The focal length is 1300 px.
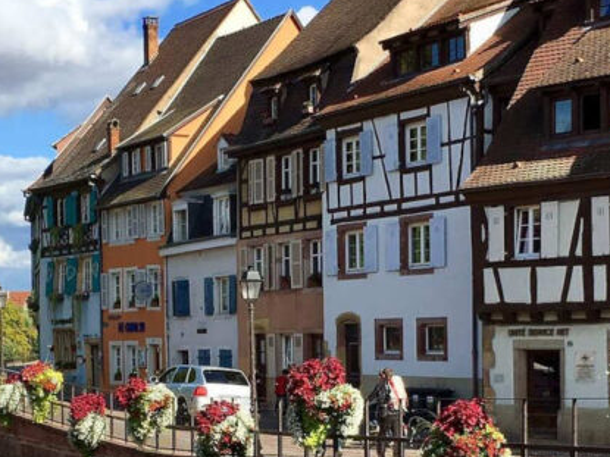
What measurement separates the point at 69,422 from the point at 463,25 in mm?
13819

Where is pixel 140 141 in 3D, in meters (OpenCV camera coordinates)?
(-5.81, -3.08, 46.21)

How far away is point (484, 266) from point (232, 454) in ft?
21.1

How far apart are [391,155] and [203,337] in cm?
1252

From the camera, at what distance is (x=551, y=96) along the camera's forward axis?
83.0 feet

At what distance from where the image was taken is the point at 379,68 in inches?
1321

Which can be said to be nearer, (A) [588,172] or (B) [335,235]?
(A) [588,172]

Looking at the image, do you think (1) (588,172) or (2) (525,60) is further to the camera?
(2) (525,60)

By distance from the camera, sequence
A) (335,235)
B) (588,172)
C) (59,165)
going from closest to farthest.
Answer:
(588,172) < (335,235) < (59,165)

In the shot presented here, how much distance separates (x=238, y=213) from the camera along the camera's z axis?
39068 mm

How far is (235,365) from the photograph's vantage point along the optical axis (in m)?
39.3

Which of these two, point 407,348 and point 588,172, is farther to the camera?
point 407,348

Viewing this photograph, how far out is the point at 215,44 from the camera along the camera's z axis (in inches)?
1933

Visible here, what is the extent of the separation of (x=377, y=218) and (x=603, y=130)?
8658 millimetres

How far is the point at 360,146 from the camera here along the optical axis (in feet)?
106

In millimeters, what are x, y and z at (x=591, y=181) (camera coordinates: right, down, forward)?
(5339, -875, 23924)

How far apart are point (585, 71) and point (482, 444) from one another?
374 inches

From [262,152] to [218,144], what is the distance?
196 inches

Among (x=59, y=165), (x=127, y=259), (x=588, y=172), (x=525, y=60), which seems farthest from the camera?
(x=59, y=165)

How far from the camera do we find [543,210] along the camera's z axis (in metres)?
25.0

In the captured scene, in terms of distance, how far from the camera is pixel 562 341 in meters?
25.1

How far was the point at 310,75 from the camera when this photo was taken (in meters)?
36.4

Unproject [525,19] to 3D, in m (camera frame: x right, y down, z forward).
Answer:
(5.09, -4.82, 29.62)
